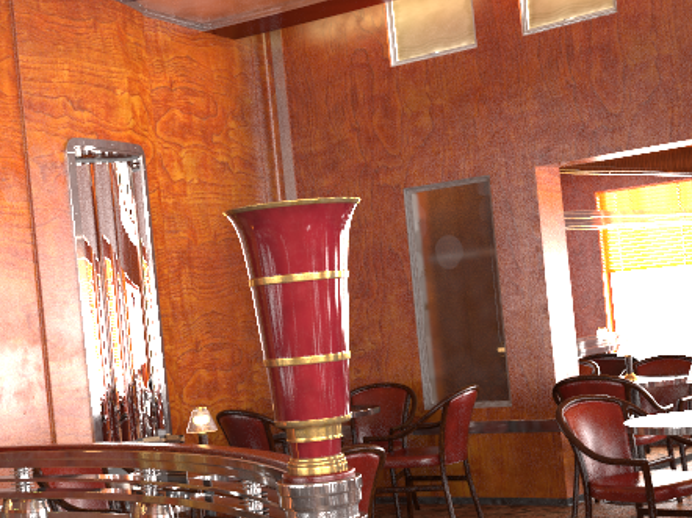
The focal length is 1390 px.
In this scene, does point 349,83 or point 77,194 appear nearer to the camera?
point 77,194

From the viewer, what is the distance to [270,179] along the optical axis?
9.46 m

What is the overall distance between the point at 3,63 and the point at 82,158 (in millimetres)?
879

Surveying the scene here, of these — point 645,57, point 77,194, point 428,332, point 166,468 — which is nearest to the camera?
point 166,468

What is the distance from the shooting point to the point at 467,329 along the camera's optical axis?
346 inches

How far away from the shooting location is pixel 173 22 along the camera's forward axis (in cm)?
854

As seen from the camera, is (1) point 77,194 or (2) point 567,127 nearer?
(1) point 77,194

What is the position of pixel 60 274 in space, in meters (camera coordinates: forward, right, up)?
(7.16, -1.48, -0.08)

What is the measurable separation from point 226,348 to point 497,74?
2.38 m

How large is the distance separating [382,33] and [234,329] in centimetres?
215

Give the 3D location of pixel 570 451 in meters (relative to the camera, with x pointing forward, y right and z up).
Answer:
(8.40, 1.36, -1.17)

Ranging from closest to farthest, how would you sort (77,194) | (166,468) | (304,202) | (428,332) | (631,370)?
1. (304,202)
2. (166,468)
3. (77,194)
4. (631,370)
5. (428,332)

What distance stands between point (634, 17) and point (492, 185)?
4.43 feet

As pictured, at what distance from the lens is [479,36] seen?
8620 millimetres

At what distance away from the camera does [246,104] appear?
30.5ft

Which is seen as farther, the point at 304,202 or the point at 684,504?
the point at 684,504

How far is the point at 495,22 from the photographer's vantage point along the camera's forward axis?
8.54 meters

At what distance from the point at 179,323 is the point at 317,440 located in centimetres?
452

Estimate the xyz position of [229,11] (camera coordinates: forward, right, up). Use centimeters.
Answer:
(861, -72, 152)

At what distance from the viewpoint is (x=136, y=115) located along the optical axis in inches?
312

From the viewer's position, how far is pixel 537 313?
8422 millimetres

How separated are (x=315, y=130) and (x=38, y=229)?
9.07ft

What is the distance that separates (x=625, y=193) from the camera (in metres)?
9.50
